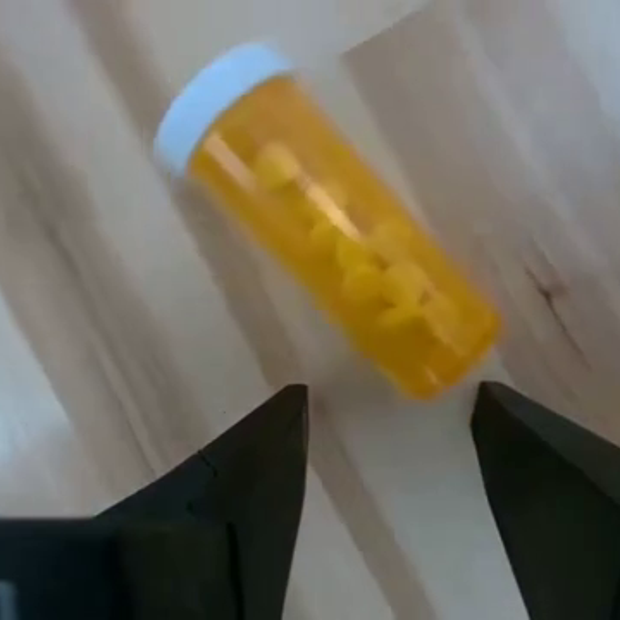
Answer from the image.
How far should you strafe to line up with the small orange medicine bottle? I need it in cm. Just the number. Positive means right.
-0.5
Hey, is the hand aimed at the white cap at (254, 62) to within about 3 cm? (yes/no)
No.
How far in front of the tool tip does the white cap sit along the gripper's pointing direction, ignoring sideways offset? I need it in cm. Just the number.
1.5
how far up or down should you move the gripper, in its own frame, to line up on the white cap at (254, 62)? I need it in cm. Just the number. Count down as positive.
-6.3
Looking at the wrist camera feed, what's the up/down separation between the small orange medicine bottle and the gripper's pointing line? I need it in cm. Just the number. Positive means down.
-2.5
